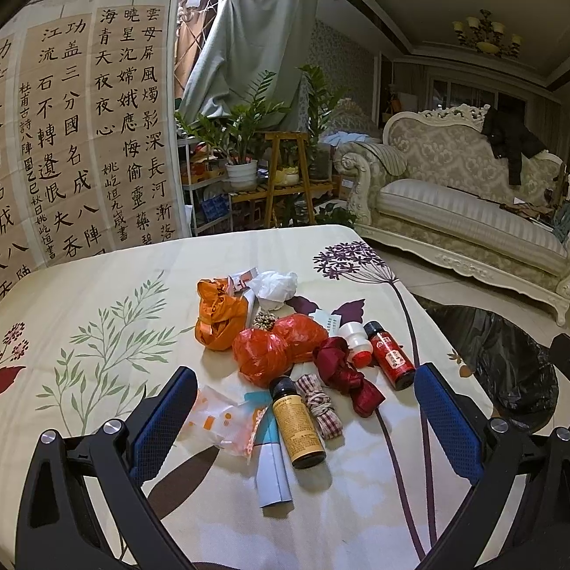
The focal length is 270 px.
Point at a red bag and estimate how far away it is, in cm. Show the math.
Location: (302, 333)
Opposite edges: (289, 315), (312, 351)
Apparent span = √((312 − 289)² + (351 − 315)²) = 43 px
True span ≈ 3.6 cm
Depth = focal length × true span ÷ apparent span = 270 × 3.6 ÷ 43 = 22.6 cm
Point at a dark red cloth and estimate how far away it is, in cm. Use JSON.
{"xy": [339, 375], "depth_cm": 19.7}
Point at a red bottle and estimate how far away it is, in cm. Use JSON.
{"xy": [394, 363], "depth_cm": 20.9}
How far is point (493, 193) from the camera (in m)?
1.544
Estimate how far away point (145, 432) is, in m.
0.064
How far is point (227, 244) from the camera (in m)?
0.433
